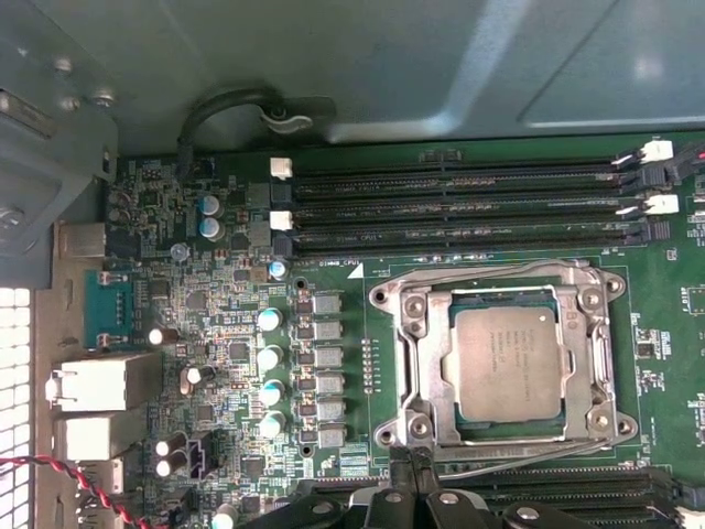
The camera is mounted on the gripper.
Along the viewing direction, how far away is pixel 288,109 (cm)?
I'd estimate 15.8 centimeters.

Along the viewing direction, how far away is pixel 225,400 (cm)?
I'd estimate 17.6 centimeters.

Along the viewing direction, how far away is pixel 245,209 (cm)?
I'd estimate 18.1 centimeters.

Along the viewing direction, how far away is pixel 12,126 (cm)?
I'd estimate 10.3 centimeters.

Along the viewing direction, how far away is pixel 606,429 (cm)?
I'd estimate 16.5 centimeters.

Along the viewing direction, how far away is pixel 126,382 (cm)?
I'd estimate 15.1 centimeters.

